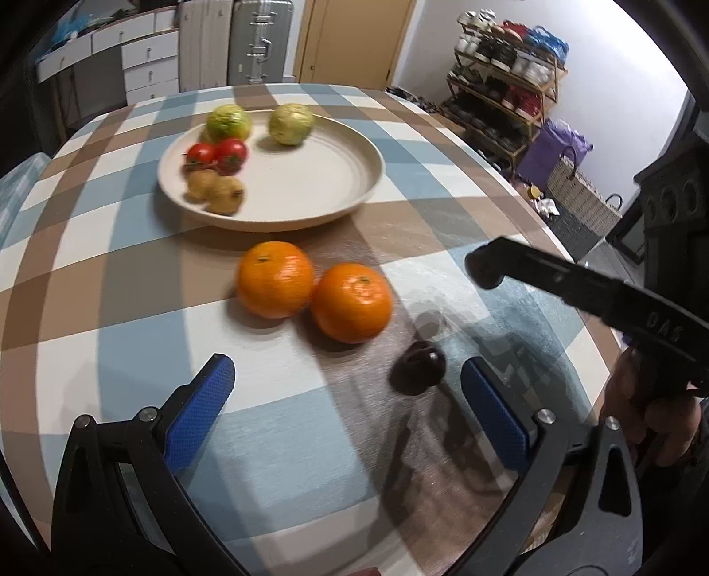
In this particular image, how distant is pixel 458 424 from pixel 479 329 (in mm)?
81

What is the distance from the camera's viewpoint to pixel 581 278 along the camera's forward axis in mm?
99

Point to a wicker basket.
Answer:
[581,199]

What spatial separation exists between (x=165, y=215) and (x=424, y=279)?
23.2 cm

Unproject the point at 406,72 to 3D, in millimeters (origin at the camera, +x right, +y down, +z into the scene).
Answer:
(643, -2251, 2312)

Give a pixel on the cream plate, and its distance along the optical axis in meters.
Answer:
[355,177], 0.273 meters

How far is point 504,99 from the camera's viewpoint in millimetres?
1221

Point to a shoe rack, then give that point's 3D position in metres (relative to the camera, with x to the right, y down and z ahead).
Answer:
(505,88), at (1.017, -1.215, 1.215)

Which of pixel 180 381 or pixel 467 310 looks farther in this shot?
pixel 467 310

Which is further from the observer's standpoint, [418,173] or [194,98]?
[194,98]

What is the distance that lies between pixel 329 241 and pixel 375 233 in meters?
0.044

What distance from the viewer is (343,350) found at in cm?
16.6

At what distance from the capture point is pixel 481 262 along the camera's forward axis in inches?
5.50

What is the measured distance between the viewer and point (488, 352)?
7.42 inches

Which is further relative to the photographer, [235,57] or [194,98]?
[235,57]

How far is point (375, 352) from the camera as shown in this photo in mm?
171

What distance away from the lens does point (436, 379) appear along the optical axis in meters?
0.149

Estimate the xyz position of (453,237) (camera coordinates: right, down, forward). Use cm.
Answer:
(10.8, -4.1, 26.2)

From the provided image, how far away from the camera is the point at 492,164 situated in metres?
1.519

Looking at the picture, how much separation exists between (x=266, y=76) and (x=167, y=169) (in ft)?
5.732
